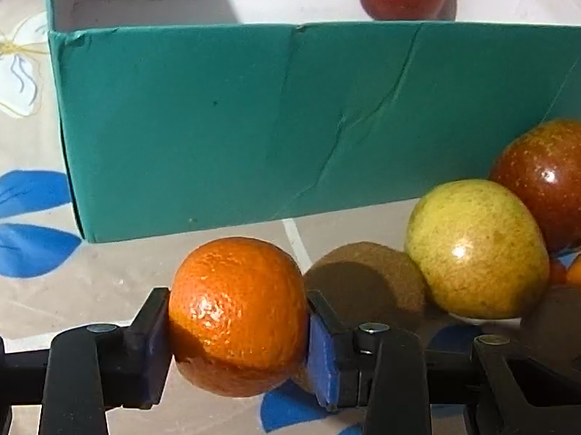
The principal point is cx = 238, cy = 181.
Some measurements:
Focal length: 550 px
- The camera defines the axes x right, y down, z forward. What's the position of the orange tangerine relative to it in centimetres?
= (0.1, 3.1, 11.9)
